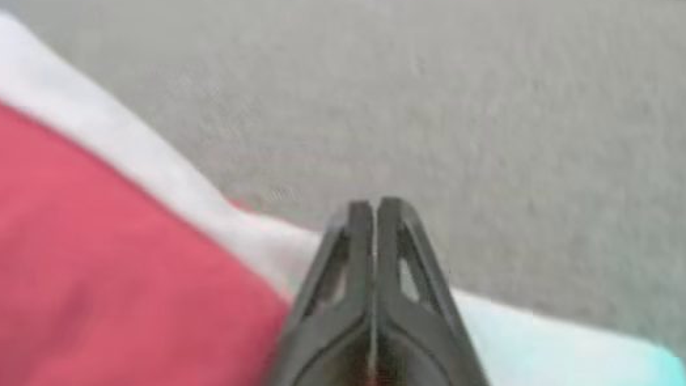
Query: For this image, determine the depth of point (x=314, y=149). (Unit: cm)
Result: I'd estimate 16.2 centimetres.
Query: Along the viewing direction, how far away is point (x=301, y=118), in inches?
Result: It's 6.8 inches away.
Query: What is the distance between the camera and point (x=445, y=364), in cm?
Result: Estimated at 7.2 centimetres.
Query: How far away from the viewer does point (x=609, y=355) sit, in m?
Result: The depth is 0.106 metres.
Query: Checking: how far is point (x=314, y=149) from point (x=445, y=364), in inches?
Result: 3.8 inches
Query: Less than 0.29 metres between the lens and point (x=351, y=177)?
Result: yes
